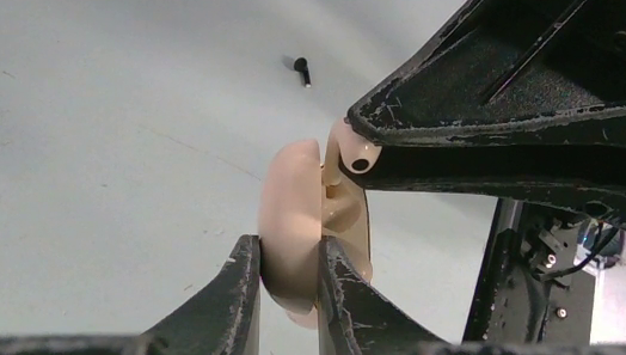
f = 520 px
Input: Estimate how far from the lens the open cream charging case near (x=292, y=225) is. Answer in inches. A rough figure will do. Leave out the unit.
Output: 6
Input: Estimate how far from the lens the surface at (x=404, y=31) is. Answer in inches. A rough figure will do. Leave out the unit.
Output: 25
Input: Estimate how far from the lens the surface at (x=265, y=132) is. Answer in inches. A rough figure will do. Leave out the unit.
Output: 20
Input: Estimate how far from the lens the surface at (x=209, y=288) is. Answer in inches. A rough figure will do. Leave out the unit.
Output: 4
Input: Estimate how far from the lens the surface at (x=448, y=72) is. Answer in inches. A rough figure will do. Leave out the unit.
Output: 6
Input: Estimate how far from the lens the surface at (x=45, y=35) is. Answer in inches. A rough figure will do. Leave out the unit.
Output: 18
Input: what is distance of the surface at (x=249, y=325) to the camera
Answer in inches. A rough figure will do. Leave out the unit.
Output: 3
